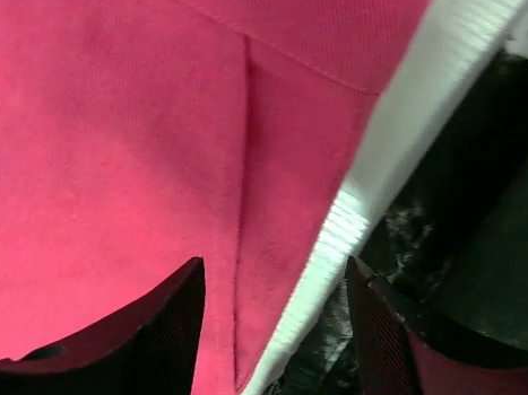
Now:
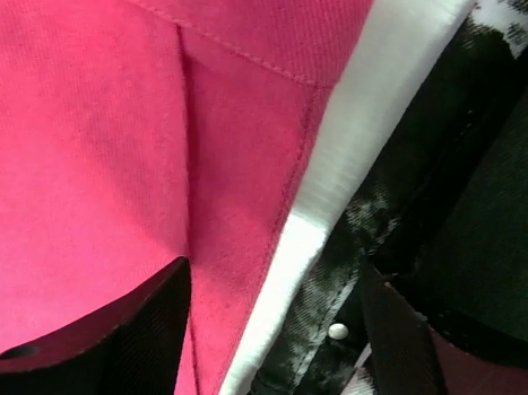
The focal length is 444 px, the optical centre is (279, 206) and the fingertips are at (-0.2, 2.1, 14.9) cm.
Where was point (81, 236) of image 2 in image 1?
[138, 222]
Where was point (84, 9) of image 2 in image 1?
[161, 19]
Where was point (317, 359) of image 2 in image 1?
[348, 349]
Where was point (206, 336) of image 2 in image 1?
[247, 317]
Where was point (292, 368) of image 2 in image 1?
[324, 356]
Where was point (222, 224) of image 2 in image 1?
[271, 214]
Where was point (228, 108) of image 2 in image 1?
[285, 110]
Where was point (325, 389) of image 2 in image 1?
[353, 376]
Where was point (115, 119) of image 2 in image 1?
[181, 116]
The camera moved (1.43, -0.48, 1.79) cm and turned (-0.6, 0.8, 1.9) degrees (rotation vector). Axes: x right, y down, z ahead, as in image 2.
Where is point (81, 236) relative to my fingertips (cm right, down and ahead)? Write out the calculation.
Match in image 1: (138, 222)
Lens distortion: small
Corrected for the turn = (138, 222) rotated by (0.6, -0.8, -1.9) degrees = (132, 222)
Parallax in x = 132 − 81 = 51 px
Pixels from centre = 132 − 279 = -147 px
Depth = (focal length × move right − pixels from centre × move ahead) ÷ parallax = (444 × 1.43 − (-147) × 1.79) ÷ 51 = (634.92 − (-263.13)) ÷ 51 = 898.05 ÷ 51 = 17.6 cm
Right of the camera = (x − centre x) × depth ÷ focal length = (81 − 279) × 17.6 ÷ 444 = -7.8 cm
Down from the camera = (y − centre y) × depth ÷ focal length = (236 − 206) × 17.6 ÷ 444 = 1.2 cm
Offset = (right, down, depth) − fingertips = (-7.8, 1.2, 17.6) − (-0.2, 2.1, 14.9) = (-7.6, -0.9, 2.7) cm
Between the fingers? no
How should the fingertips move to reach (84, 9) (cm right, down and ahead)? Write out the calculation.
Match in image 1: (161, 19)
Lens distortion: small
Corrected for the turn = (161, 19) rotated by (0.6, -0.8, -1.9) degrees = (148, 17)
Parallax in x = 148 − 84 = 64 px
Pixels from centre = 148 − 279 = -131 px
Depth = (focal length × move right − pixels from centre × move ahead) ÷ parallax = (444 × 1.43 − (-131) × 1.79) ÷ 64 = (634.92 − (-234.49)) ÷ 64 = 869.41 ÷ 64 = 13.6 cm
Right of the camera = (x − centre x) × depth ÷ focal length = (84 − 279) × 13.6 ÷ 444 = -6.0 cm
Down from the camera = (y − centre y) × depth ÷ focal length = (9 − 206) × 13.6 ÷ 444 = -6.0 cm
Offset = (right, down, depth) − fingertips = (-6.0, -6.0, 13.6) − (-0.2, 2.1, 14.9) = (-5.8, -8.1, -1.3) cm
Between the fingers? no
